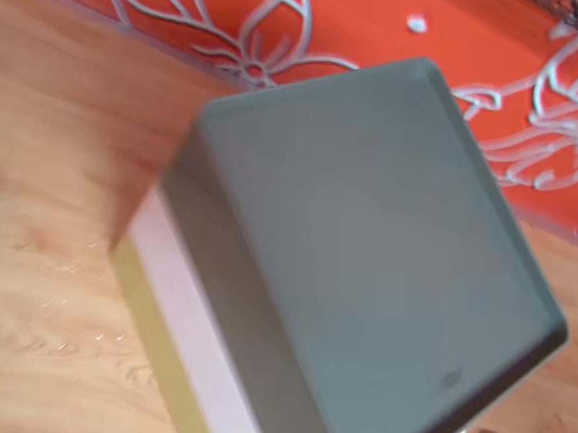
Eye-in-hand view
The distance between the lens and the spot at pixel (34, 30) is 43 centimeters.
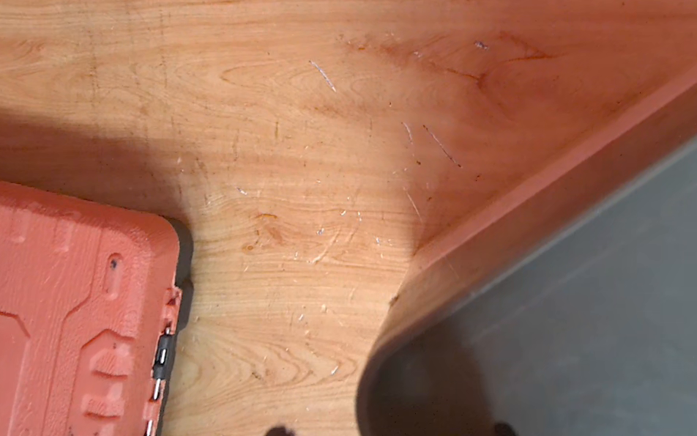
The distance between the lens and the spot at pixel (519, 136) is 29 centimeters.
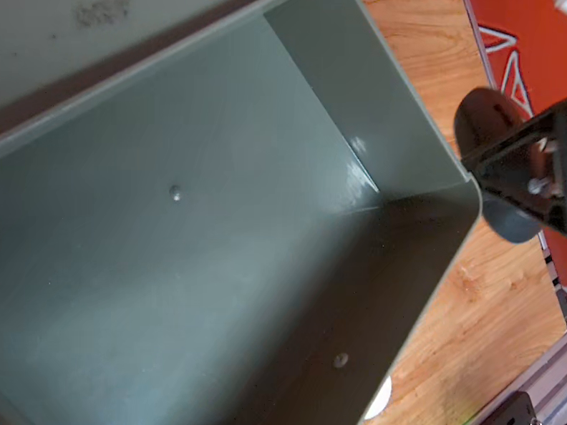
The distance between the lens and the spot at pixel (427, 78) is 55 centimeters.
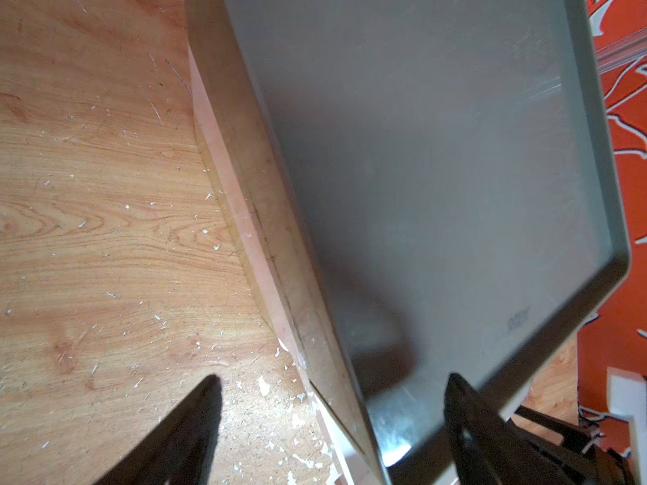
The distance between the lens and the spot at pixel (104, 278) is 24 centimeters.
